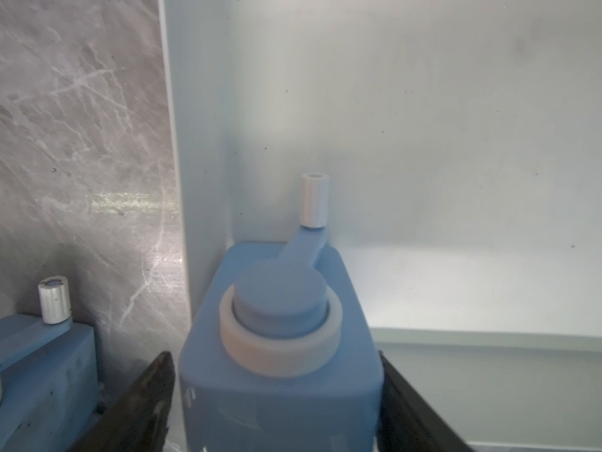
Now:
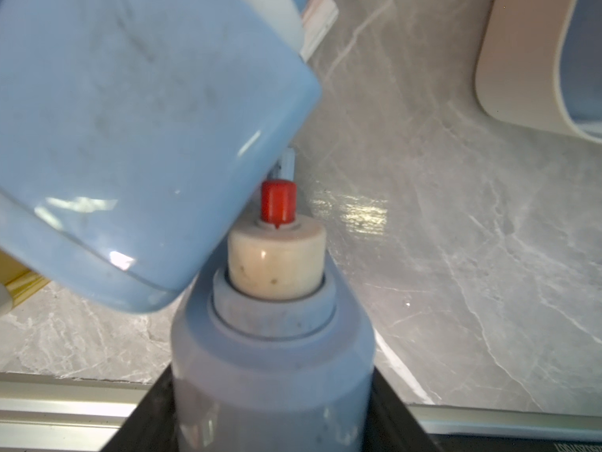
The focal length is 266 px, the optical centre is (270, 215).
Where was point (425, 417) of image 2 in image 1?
moved
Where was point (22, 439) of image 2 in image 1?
out of view
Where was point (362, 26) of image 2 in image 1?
[135, 296]
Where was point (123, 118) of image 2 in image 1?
out of view
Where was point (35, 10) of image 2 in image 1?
out of view
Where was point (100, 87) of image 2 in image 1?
out of view
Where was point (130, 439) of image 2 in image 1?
on the gripper
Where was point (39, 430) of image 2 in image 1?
out of view
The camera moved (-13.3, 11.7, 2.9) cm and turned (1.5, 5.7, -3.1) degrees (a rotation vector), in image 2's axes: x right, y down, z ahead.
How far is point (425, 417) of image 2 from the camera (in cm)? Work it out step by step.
Match in image 1: it moved, so can't triangulate
Depth ~ 6.5 cm
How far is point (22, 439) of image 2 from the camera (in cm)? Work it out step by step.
Match in image 1: out of view, so can't triangulate
Depth ~ 17.0 cm
